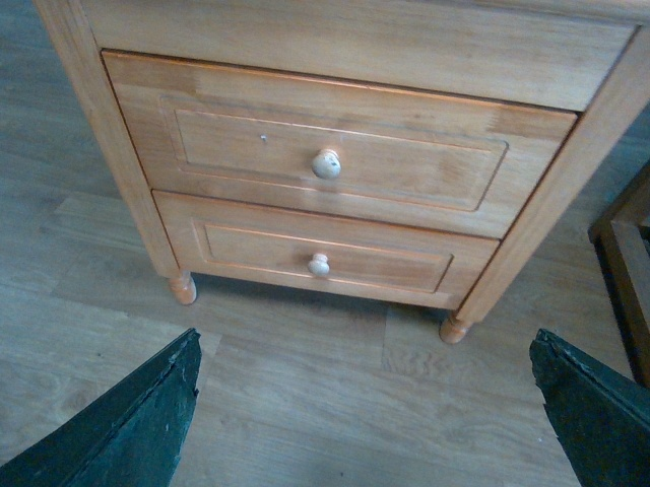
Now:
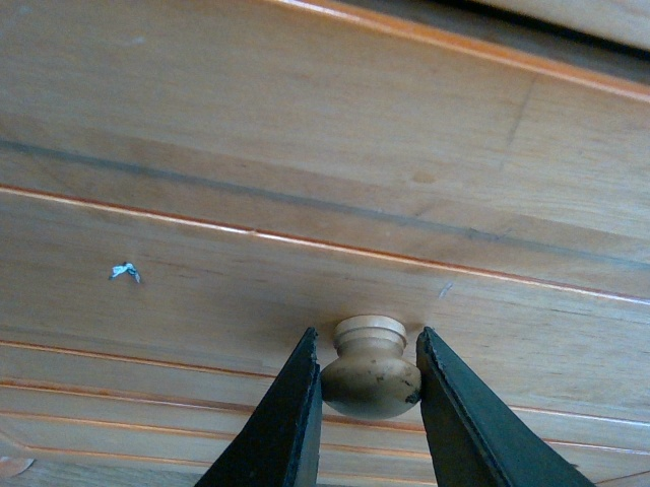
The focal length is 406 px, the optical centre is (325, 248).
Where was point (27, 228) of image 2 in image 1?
[244, 126]
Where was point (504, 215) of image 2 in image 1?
[342, 113]
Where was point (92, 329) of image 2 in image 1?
[251, 162]
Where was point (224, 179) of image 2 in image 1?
[285, 109]
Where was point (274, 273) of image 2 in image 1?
[297, 135]
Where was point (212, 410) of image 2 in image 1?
[284, 210]
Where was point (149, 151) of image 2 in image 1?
[271, 105]
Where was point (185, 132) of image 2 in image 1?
[278, 100]
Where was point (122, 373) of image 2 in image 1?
[255, 187]
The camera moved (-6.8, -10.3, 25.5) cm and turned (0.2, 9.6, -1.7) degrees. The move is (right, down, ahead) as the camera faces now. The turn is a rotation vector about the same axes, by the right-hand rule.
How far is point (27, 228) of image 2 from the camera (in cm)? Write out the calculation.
Match in image 1: (244, 126)
Lens distortion: small
Corrected for the turn = (244, 126) rotated by (-0.2, -9.6, 1.7) degrees = (174, 118)
Parallax in x = 174 - 27 = 147 px
Pixels from centre = 174 - 325 = -151 px
Depth = (focal length · move right - pixels from centre · move ahead) / parallax = (406 · (-6.8) - (-151) · 25.5) / 147 = (-2760.8 - (-3850.5)) / 147 = 1089.7 / 147 = 7.4 cm
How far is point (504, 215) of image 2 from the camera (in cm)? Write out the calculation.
Match in image 1: (342, 113)
Lens distortion: small
Corrected for the turn = (342, 113) rotated by (-0.2, -9.6, 1.7) degrees = (278, 113)
Parallax in x = 278 - 504 = -226 px
Pixels from centre = 278 - 325 = -47 px
Depth = (focal length · move right - pixels from centre · move ahead) / parallax = (406 · (-6.8) - (-47) · 25.5) / (-226) = (-2760.8 - (-1198.5)) / (-226) = -1562.3 / (-226) = 6.9 cm
